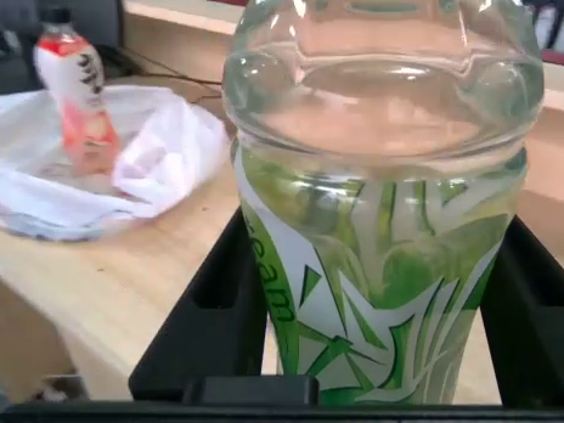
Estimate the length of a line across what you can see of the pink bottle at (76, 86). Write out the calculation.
Actual span ≈ 20.0 cm
Edges: (51, 13), (106, 172)
Span in pixels = √((106 - 51)² + (172 - 13)²) = 168 px
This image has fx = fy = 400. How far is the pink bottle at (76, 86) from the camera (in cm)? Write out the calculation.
Depth = focal length × actual span / span in pixels = 400 × 20.0 / 168 = 47.6 cm
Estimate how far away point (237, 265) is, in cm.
9.1
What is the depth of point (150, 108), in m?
0.579
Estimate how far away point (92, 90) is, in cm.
50.0
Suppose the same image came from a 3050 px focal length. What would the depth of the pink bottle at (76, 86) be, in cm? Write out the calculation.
Depth = focal length × actual span / span in pixels = 3050 × 20.0 / 168 = 363.1 cm
